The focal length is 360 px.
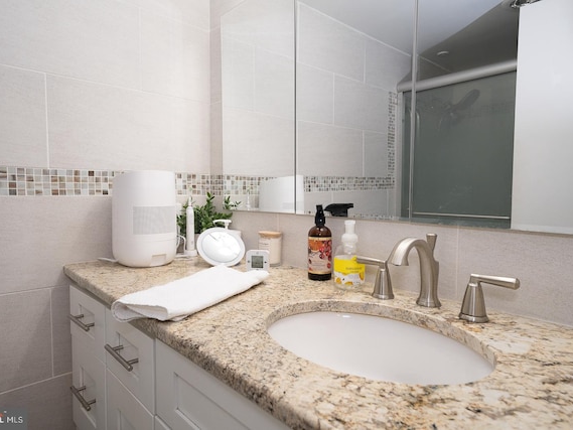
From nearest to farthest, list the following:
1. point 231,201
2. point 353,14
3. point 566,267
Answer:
1. point 566,267
2. point 353,14
3. point 231,201

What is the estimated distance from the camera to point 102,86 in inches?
47.9

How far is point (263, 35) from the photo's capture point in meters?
1.31

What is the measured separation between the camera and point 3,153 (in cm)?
104

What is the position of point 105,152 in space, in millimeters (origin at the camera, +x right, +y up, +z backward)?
(-631, 217, -1234)

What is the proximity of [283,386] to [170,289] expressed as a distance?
0.46 m

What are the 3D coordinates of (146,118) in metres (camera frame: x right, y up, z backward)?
(-0.52, 0.36, -1.33)

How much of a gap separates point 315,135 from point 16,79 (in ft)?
3.01

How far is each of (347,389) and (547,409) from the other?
225 mm

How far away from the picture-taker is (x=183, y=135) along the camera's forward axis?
4.72 ft

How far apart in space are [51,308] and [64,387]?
28cm

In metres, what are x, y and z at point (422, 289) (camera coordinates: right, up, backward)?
(0.30, -0.16, -0.78)

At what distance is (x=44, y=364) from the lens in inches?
45.0

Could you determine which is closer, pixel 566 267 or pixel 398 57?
pixel 566 267

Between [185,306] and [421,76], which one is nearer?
[185,306]

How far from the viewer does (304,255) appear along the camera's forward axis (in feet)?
3.76

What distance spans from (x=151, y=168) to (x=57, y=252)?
0.43 meters

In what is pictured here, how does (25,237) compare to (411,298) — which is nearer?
(411,298)

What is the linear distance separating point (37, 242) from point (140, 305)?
2.11 ft

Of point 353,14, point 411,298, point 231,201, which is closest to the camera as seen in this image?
point 411,298

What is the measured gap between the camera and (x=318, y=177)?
1127mm

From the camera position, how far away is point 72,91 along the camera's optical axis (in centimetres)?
115

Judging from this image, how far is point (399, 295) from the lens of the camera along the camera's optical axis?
853 millimetres
